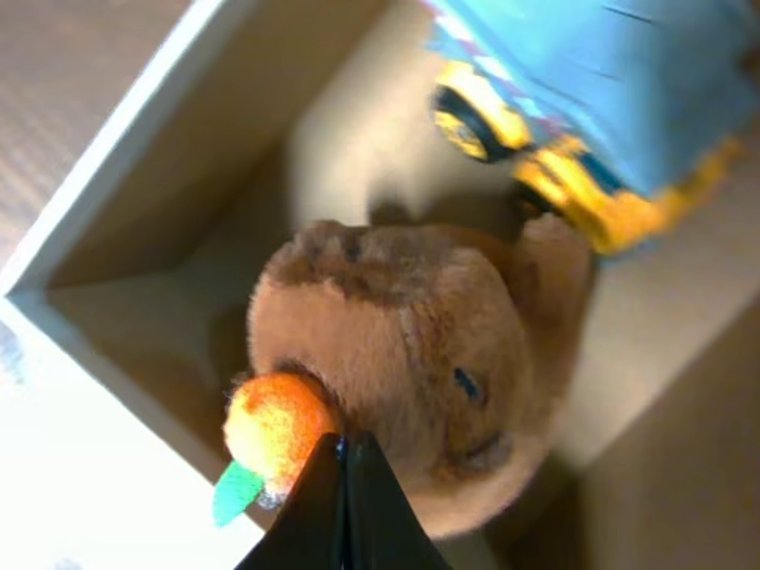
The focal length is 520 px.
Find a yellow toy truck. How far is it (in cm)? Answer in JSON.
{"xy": [600, 110], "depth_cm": 12.4}
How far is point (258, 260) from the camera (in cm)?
21.4
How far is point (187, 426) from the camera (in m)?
0.138
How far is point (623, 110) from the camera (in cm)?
12.4
